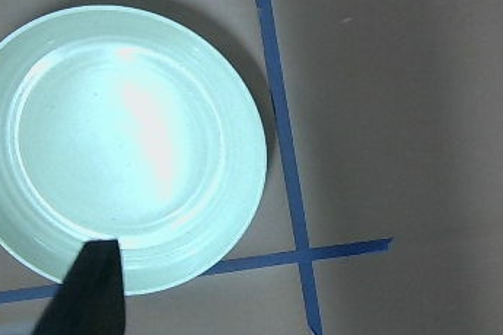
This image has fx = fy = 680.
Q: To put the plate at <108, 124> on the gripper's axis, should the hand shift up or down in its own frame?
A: Move the gripper down.
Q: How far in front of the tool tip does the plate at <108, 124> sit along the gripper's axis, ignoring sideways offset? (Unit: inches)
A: The plate at <108, 124>: 11 inches.
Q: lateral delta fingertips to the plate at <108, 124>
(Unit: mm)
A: 129 millimetres to the left, roughly.
